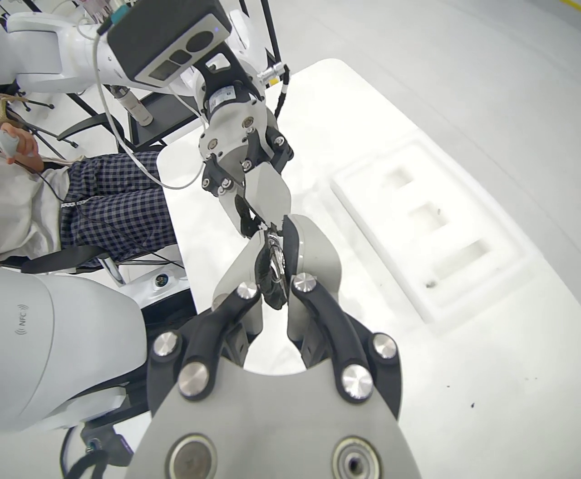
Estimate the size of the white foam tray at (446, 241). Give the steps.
Real span ≈ 33.1 cm
Opposite edges: (385, 150), (493, 302)
Apparent span = √((493 - 385)² + (302 - 150)²) = 186 px
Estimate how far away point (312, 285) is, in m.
0.082
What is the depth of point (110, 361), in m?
0.327
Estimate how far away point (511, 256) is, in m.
0.320
